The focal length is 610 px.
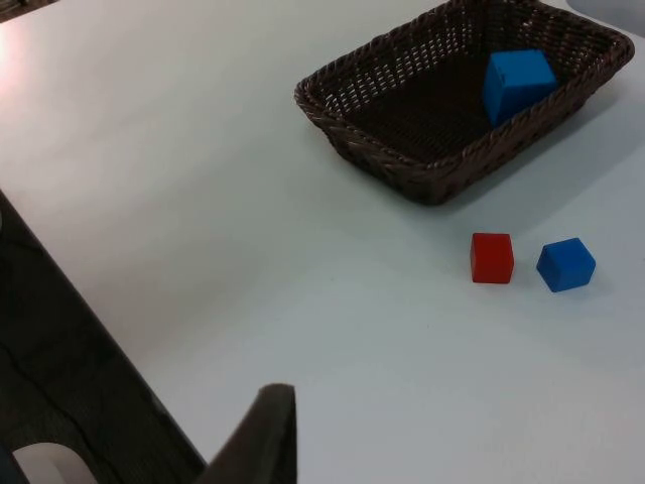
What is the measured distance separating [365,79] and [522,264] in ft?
0.81

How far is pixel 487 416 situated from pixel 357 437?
3.50 inches

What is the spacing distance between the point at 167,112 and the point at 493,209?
36.2 cm

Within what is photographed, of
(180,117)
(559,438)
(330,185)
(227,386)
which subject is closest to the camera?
(559,438)

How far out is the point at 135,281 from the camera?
1.685 feet

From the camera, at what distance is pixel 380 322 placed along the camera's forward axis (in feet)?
1.55

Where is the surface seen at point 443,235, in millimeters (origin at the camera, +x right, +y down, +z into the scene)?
(106, -21, 529)

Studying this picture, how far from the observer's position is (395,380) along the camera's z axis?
1.437ft

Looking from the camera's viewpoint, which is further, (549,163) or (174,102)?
(174,102)

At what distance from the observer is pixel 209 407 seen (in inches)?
17.02

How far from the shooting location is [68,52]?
76.4 centimetres

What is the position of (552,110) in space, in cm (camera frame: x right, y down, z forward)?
(19.9, -12.9, 53.4)

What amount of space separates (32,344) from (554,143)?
112.9cm

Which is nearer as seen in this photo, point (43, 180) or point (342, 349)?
point (342, 349)

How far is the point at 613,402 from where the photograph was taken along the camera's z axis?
419mm

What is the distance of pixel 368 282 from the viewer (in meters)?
0.50

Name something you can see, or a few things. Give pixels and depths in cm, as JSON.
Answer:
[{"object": "red block", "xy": [492, 258], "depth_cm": 47.5}]

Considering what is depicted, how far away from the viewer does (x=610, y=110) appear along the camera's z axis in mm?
631
